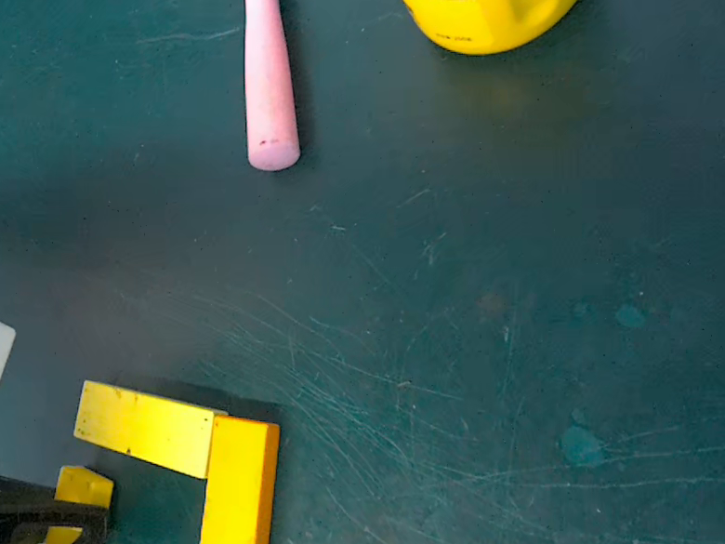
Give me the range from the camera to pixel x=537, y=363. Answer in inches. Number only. 10.3
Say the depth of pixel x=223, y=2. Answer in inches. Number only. 14.5
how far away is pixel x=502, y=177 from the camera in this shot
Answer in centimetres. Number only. 28.4
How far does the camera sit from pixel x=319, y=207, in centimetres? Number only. 31.1
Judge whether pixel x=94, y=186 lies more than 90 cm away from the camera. No
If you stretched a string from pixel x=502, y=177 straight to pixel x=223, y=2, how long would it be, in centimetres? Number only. 19.9
